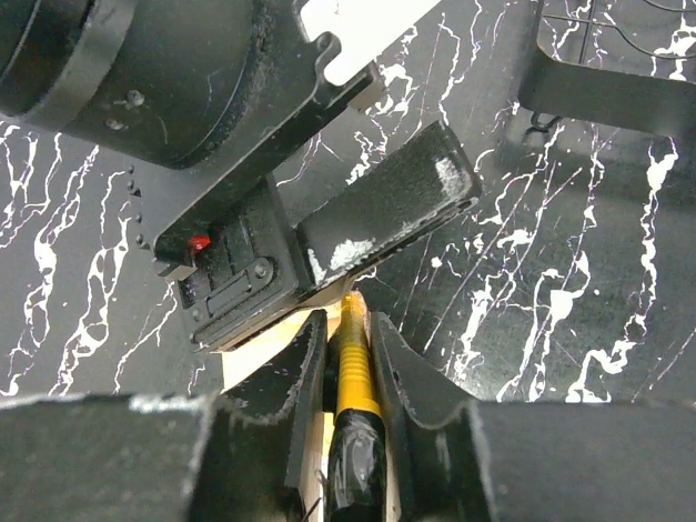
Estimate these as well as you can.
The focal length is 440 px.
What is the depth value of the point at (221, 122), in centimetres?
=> 10.9 centimetres from the camera.
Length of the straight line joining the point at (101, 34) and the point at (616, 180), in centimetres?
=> approx 29.7 centimetres
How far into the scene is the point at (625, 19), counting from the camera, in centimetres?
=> About 30.6 centimetres.
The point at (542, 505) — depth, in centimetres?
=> Depth: 2.9 centimetres.
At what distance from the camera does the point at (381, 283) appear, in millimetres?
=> Approximately 286 millimetres.
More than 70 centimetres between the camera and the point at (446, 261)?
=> no
